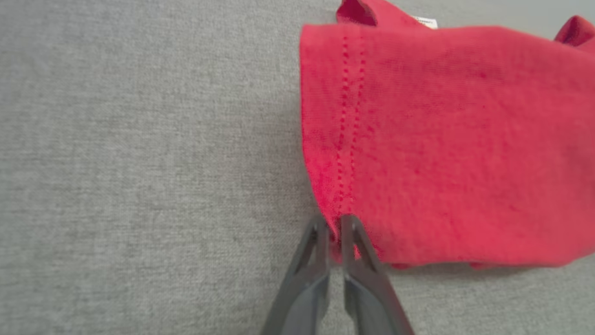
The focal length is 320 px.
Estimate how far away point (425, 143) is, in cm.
11.6
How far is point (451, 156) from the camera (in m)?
0.119
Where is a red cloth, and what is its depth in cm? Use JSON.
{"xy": [498, 139], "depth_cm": 12.1}
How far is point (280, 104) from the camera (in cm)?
15.2
